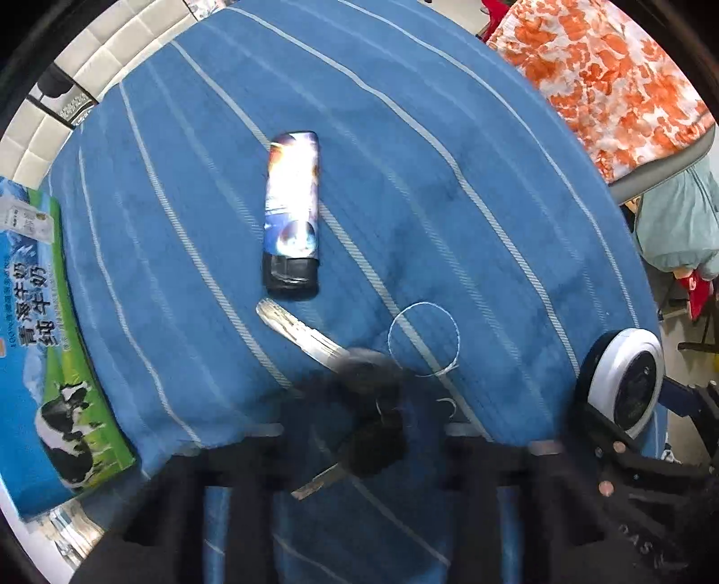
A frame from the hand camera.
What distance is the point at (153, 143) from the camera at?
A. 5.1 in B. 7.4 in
A. 5.1 in
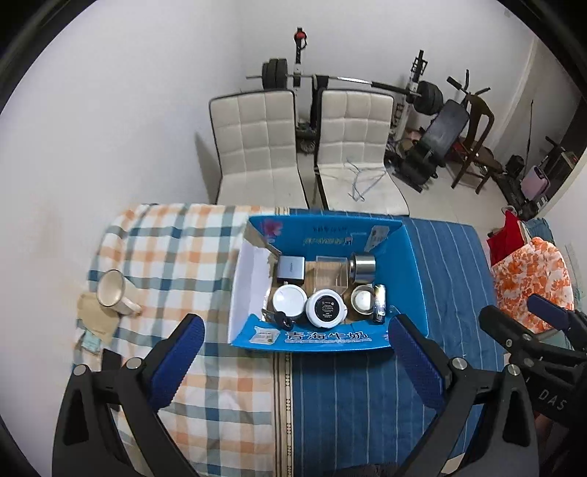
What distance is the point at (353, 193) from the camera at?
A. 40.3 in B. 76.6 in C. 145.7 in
A. 40.3 in
